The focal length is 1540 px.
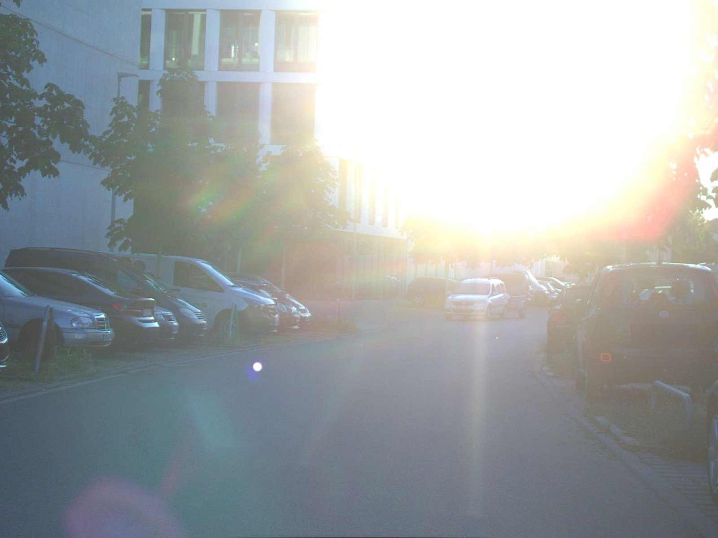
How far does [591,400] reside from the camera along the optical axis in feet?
58.2

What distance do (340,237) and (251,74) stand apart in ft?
94.8

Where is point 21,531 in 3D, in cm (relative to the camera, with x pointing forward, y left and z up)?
(854, 188, -145)

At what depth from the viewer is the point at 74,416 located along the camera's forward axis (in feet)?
49.7

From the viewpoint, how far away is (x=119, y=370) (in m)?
22.5

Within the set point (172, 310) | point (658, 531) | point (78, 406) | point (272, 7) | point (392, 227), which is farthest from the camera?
point (392, 227)

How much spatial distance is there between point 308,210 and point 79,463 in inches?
1308

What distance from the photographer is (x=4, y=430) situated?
13.6m

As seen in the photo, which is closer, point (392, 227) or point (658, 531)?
point (658, 531)

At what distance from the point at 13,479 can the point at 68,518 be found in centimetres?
157

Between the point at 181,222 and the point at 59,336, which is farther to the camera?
the point at 181,222

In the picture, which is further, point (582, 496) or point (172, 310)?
point (172, 310)

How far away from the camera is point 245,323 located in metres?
34.9

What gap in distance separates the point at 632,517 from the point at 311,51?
64.6 m

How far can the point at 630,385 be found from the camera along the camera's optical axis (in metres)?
16.8

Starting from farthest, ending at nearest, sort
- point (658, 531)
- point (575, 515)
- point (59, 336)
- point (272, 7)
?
point (272, 7), point (59, 336), point (575, 515), point (658, 531)

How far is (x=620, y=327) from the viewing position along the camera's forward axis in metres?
16.4

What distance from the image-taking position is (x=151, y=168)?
114 ft

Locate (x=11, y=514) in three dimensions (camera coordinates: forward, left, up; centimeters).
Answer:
(910, 206, -144)

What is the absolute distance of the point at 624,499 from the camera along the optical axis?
32.6 feet

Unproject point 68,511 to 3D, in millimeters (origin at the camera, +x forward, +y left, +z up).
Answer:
(9162, 1731, -1440)

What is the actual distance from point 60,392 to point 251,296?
16.7 meters

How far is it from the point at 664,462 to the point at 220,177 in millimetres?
21937
